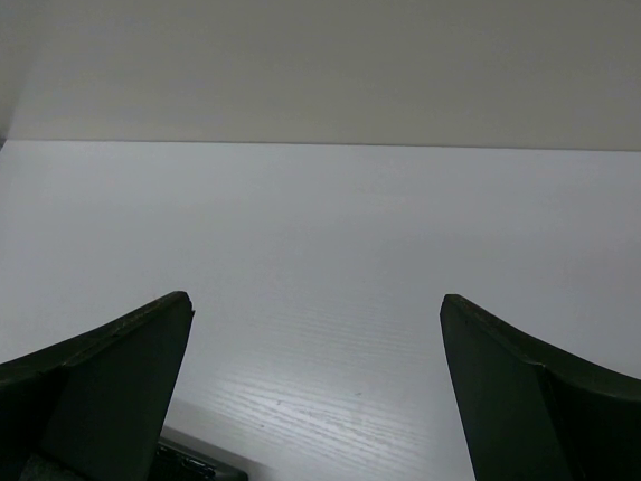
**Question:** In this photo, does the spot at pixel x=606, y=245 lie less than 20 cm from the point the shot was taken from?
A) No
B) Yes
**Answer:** A)

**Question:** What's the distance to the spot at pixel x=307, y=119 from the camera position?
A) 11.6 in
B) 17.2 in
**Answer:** B)

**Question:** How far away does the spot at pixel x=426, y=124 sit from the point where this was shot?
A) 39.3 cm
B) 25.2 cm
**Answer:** A)

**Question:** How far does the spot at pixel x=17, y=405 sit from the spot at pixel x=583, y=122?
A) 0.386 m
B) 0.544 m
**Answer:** A)

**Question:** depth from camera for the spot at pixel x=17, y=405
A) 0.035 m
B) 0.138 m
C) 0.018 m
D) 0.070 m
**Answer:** D)

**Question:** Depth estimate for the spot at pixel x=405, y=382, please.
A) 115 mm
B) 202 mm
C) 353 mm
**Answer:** C)

